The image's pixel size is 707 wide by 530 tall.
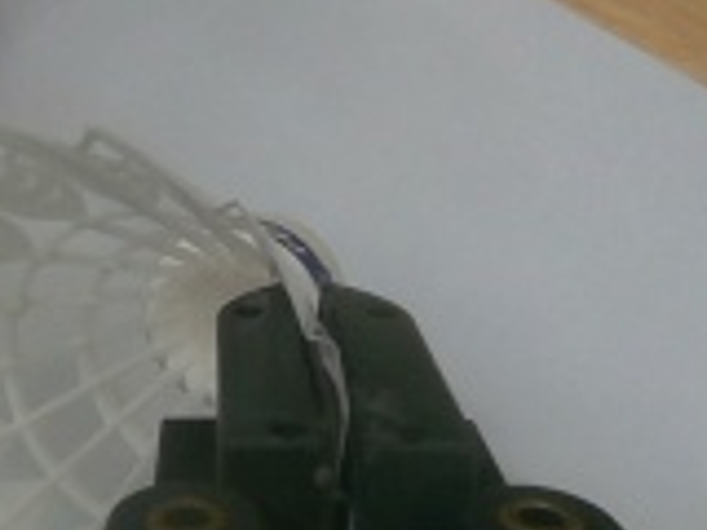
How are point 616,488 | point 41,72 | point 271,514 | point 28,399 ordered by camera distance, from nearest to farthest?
point 271,514 < point 28,399 < point 616,488 < point 41,72

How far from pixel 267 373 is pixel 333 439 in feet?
0.036

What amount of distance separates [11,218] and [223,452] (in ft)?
0.345

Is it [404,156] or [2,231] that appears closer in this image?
[2,231]

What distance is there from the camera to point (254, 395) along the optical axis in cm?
8.7

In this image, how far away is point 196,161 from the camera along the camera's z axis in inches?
8.27

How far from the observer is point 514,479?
187 millimetres

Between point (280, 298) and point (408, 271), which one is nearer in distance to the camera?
point (280, 298)

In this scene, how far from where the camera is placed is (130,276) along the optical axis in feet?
0.532

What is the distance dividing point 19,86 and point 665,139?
0.150 metres

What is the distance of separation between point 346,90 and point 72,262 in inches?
3.49

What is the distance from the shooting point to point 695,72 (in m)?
0.283

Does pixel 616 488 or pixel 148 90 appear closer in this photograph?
pixel 616 488

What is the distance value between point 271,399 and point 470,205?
138 millimetres

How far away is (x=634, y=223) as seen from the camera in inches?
8.82

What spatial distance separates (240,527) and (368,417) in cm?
1.7

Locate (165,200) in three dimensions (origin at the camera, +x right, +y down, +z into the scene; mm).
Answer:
(-33, -11, 166)

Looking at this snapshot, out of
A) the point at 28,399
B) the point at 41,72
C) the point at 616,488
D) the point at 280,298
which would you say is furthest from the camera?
the point at 41,72

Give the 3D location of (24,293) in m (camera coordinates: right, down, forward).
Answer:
(-0.058, 0.005, 0.164)

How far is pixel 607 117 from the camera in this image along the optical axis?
0.239m

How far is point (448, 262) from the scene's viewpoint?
209 millimetres

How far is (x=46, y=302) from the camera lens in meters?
0.163

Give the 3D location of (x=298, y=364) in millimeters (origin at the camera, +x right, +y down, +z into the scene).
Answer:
(-6, 10, 93)
